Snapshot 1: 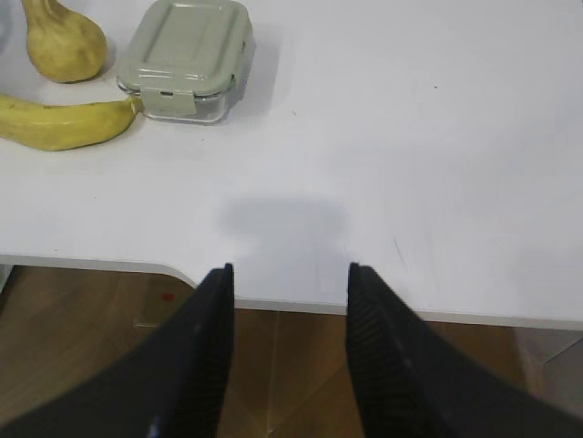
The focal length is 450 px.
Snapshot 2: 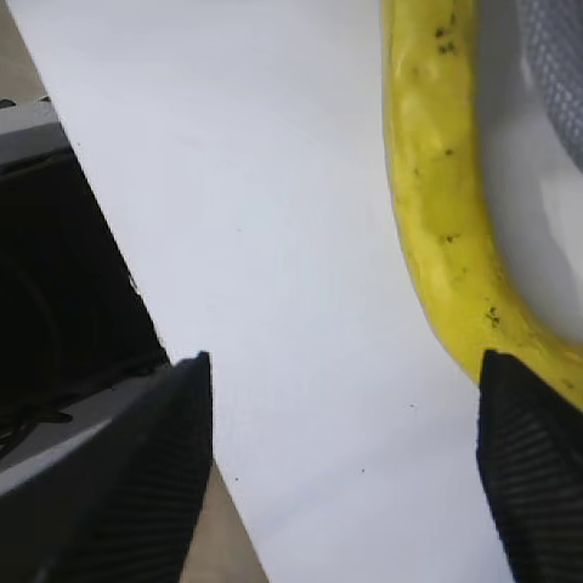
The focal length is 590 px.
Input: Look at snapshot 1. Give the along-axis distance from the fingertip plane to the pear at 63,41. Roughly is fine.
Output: Around 34 centimetres forward.
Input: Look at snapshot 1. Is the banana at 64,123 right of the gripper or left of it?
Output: The banana at 64,123? left.
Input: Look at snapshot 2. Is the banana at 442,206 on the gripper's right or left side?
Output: I'm going with right.
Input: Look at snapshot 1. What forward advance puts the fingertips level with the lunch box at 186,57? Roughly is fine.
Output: Looks like 29 centimetres.
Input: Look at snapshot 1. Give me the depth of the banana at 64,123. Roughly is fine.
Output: Estimated at 38 centimetres.
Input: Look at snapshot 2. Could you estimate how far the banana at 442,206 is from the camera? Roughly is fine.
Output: The depth is 20 centimetres.
